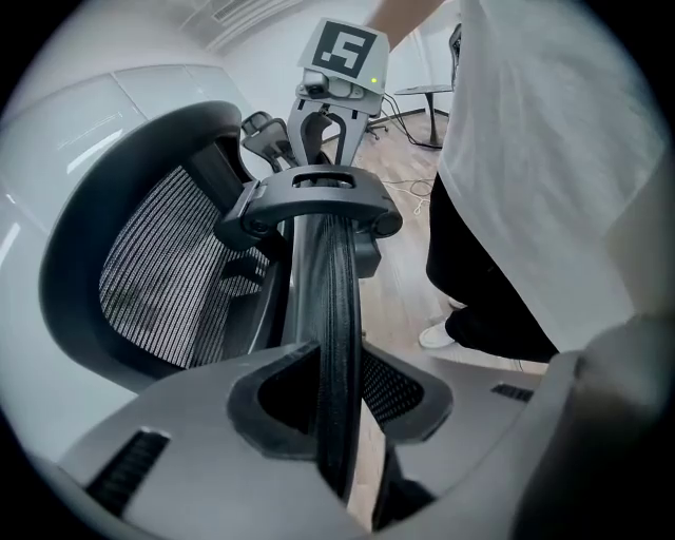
Distance of the spot at pixel column 406, row 145 from the lens? Answer in a sentence.
It's roughly 1.718 metres from the lens.

Could you estimate how far the spot at pixel column 387, row 135 is from the camera? Tell me briefly.
Roughly 2.078 metres.

I'd like the distance from the camera to the spot at pixel column 425, row 230. Tell me briefly.
Close to 1.021 metres.

How far is the spot at pixel column 377, row 321 from me, looking through this camera? Answer in a sentence.
I'd estimate 0.863 metres.

Estimate how far from the lens the spot at pixel column 350, row 154 is. Answer in a sentence.
That's 0.184 metres.

The spot at pixel column 283, row 160 — depth? Answer in a sentence.
It's 1.422 metres away.

Distance of the spot at pixel column 377, row 316 from the lens? Tell me briefly.
Around 0.876 metres.

